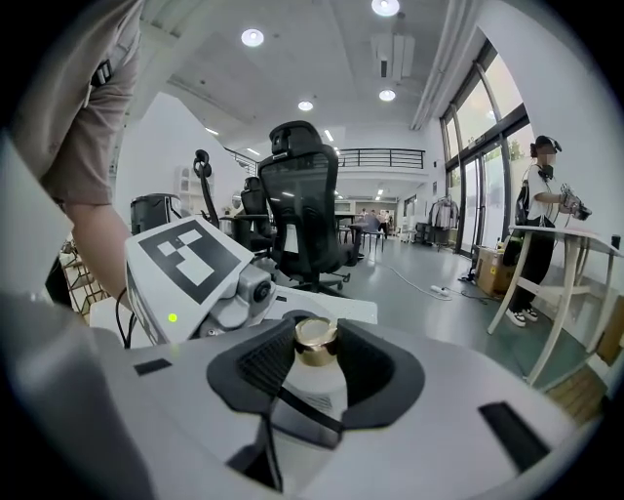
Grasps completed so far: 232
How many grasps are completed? 232 grasps
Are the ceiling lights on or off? The ceiling lights are on.
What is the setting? It is a bright indoor workspace with white walls and large windows.
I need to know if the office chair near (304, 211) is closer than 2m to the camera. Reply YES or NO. YES
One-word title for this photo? Workshop
